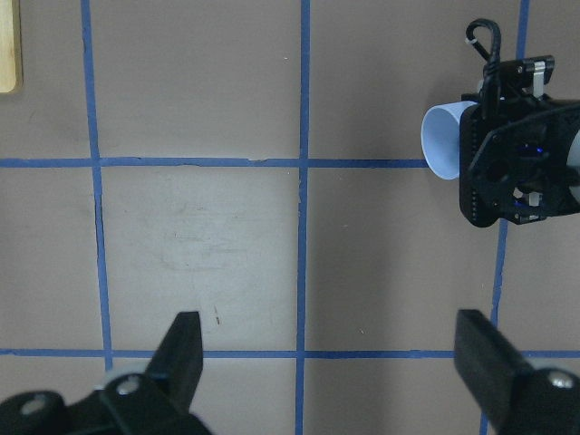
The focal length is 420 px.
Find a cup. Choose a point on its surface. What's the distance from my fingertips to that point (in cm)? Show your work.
Where the fingertips would meet: pixel (327, 319), depth: about 15.9 cm
Cup: pixel (439, 127), depth: about 45.6 cm
Forward = object depth - fingertip depth = 45.6 - 15.9 = 29.7 cm
Right of the fingertips: about 14.2 cm
Down from the fingertips: about -13.4 cm
Straight-line distance = sqrt(forward^2 + right^2 + down^2) = sqrt(29.7^2 + 14.2^2 + (-13.4)^2) = 35.5 cm
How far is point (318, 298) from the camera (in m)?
0.51
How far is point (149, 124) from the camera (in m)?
0.48
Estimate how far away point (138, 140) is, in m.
0.48
